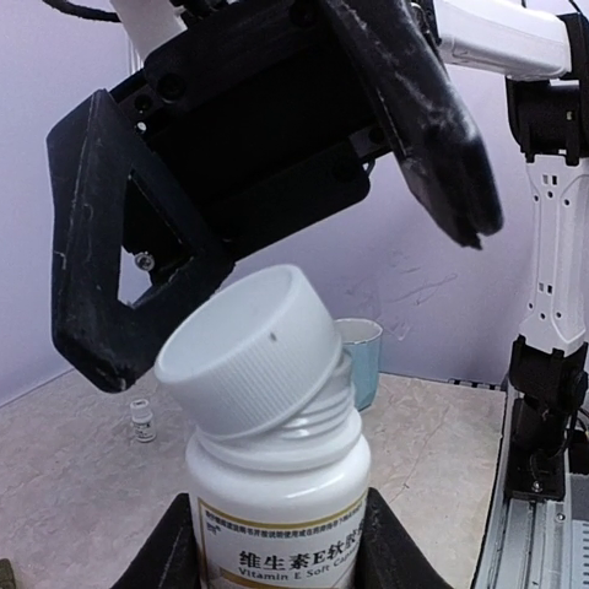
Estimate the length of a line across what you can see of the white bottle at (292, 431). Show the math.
Real size ~ 3.0 cm
Opposite edges: (187, 455), (359, 417)
Size in pixels = sqrt((359 - 187)**2 + (455 - 417)**2) = 176 px
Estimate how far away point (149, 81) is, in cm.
10.7
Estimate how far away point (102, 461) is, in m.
0.491
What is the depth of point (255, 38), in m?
0.098
